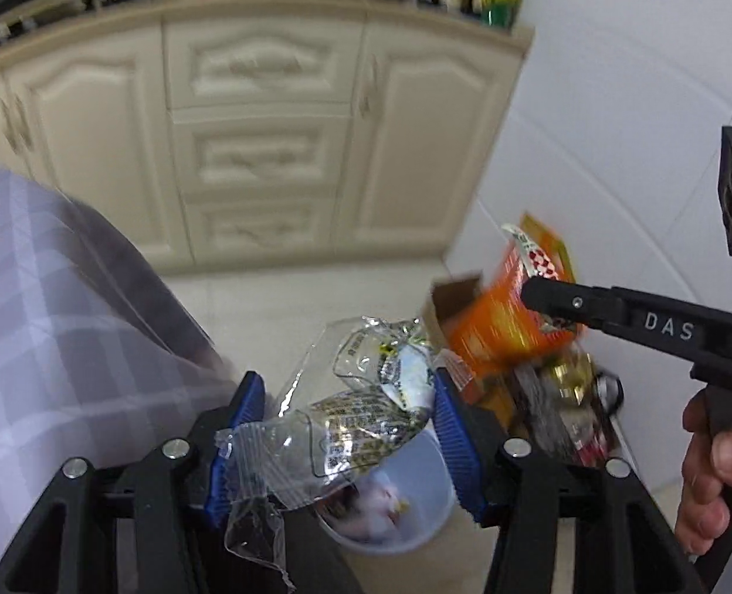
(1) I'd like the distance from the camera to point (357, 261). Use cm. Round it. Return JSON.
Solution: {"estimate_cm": 114}
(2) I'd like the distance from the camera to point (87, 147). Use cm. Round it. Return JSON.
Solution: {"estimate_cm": 58}
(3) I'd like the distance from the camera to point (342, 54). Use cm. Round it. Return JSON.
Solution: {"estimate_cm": 62}
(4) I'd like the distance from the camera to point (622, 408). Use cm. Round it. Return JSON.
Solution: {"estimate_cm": 59}
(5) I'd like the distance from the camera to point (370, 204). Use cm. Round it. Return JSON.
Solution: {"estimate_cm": 97}
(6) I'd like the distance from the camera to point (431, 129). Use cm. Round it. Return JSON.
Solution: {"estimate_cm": 82}
